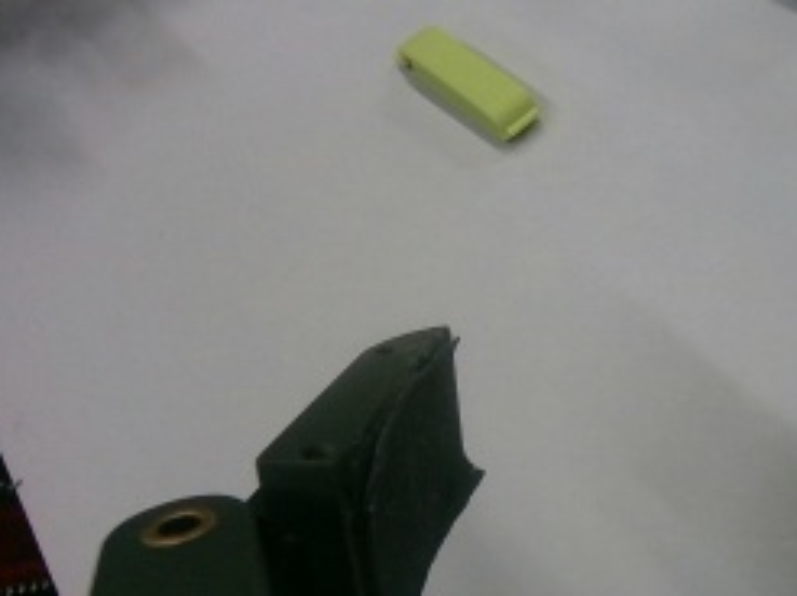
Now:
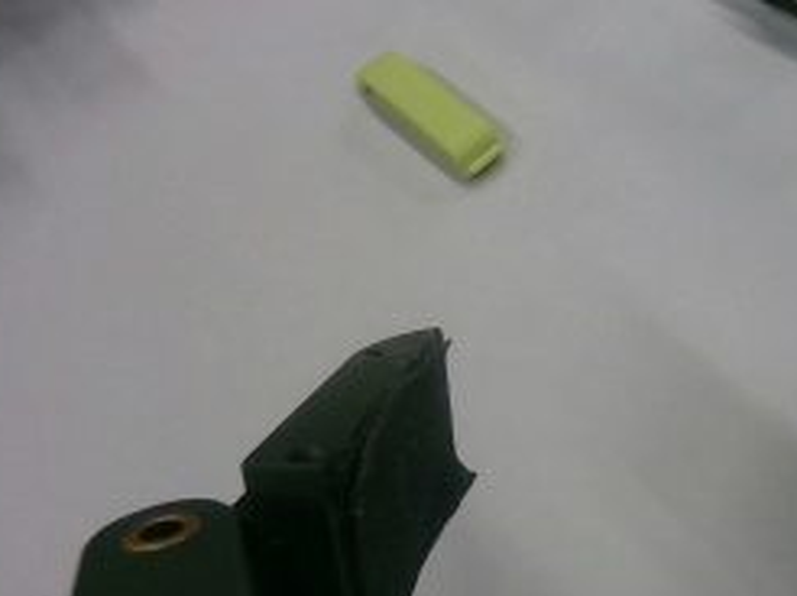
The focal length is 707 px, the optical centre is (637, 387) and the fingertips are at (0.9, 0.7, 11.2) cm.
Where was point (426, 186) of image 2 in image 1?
[463, 153]
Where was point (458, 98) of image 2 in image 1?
[496, 68]
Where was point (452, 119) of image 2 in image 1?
[490, 86]
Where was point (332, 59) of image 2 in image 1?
[374, 39]
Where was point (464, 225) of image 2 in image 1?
[497, 194]
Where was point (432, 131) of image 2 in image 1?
[471, 96]
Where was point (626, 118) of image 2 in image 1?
[657, 82]
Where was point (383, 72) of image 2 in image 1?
[425, 46]
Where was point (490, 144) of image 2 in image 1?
[527, 108]
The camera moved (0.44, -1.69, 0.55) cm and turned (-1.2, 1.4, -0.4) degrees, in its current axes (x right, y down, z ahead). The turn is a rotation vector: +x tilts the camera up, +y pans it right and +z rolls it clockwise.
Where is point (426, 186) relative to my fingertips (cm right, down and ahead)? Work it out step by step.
In image 1: (463, 153)
Lens distortion: small
Corrected for the turn = (463, 153) rotated by (1.2, -1.4, 0.4) degrees = (445, 134)
Disparity in y = 134 − 186 = -52 px
Pixels from centre = 134 − 387 = -253 px
Depth = (focal length × move down − pixels from centre × move ahead) ÷ disparity = (707 × (-1.69) − (-253) × 0.55) ÷ (-52) = (-1194.83 − (-139.15)) ÷ (-52) = -1055.68 ÷ (-52) = 20.3 cm
Right of the camera = (x − centre x) × depth ÷ focal length = (426 − 637) × 20.3 ÷ 707 = -6.1 cm
Down from the camera = (y − centre y) × depth ÷ focal length = (186 − 387) × 20.3 ÷ 707 = -5.8 cm
From the fingertips = (right, down, depth) − fingertips = (-6.1, -5.8, 20.3) − (0.9, 0.7, 11.2) = (-7.0, -6.5, 9.1) cm
If I closed now, would that point be between the fingertips? no
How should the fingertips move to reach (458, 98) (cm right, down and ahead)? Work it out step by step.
In image 1: (496, 68)
Lens distortion: small
Corrected for the turn = (496, 68) rotated by (1.2, -1.4, 0.4) degrees = (479, 47)
Disparity in y = 47 − 98 = -51 px
Pixels from centre = 47 − 387 = -340 px
Depth = (focal length × move down − pixels from centre × move ahead) ÷ disparity = (707 × (-1.69) − (-340) × 0.55) ÷ (-51) = (-1194.83 − (-187)) ÷ (-51) = -1007.83 ÷ (-51) = 19.8 cm
Right of the camera = (x − centre x) × depth ÷ focal length = (458 − 637) × 19.8 ÷ 707 = -5.0 cm
Down from the camera = (y − centre y) × depth ÷ focal length = (98 − 387) × 19.8 ÷ 707 = -8.1 cm
From the fingertips = (right, down, depth) − fingertips = (-5.0, -8.1, 19.8) − (0.9, 0.7, 11.2) = (-5.9, -8.8, 8.6) cm
If I closed now, would that point be between the fingertips? no
